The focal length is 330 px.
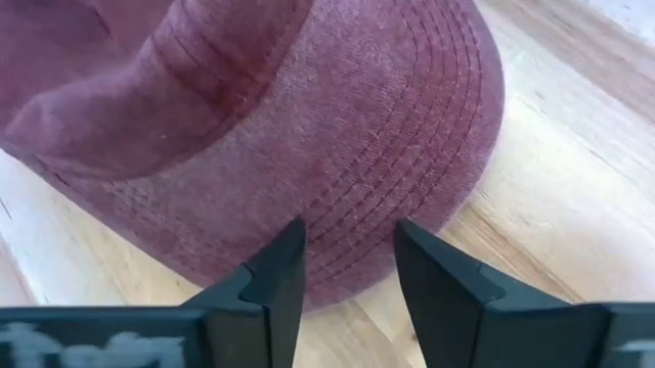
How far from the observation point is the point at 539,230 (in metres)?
0.107

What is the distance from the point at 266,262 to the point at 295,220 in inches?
1.21

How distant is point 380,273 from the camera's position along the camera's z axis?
11.8 centimetres

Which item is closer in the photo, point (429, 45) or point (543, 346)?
point (543, 346)

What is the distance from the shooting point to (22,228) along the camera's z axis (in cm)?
16.6

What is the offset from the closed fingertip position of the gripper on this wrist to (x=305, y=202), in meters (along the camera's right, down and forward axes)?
(-0.018, -0.012, 0.014)

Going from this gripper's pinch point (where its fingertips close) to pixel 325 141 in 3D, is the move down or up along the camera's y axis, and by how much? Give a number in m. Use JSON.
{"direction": "up", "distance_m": 0.034}

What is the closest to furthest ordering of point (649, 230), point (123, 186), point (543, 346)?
point (543, 346)
point (649, 230)
point (123, 186)

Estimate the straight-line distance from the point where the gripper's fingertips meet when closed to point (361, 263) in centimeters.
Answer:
1.4

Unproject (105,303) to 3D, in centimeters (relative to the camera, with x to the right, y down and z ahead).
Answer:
(-10.0, 5.4, 15.0)

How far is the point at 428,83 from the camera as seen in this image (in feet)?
0.379

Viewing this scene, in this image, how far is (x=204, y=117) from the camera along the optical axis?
0.133 metres

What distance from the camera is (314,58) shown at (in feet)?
0.410

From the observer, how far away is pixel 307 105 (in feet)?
0.409

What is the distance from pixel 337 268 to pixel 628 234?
0.300 feet

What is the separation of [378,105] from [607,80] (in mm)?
72

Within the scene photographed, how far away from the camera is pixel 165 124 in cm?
13.4

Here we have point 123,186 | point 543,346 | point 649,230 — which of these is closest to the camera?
point 543,346

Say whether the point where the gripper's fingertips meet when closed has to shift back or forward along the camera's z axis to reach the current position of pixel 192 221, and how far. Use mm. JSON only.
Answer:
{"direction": "forward", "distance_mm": 22}

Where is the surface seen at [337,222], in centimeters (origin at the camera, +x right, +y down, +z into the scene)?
(0.4, 1.4, 12.0)

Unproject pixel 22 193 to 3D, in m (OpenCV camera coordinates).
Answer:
(-0.155, 0.005, 0.168)

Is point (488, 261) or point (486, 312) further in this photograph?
point (488, 261)

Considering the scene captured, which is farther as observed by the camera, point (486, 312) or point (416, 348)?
point (416, 348)

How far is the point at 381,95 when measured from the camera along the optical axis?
0.389 feet

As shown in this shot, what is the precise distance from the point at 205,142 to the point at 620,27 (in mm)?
148

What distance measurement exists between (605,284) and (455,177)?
55 millimetres
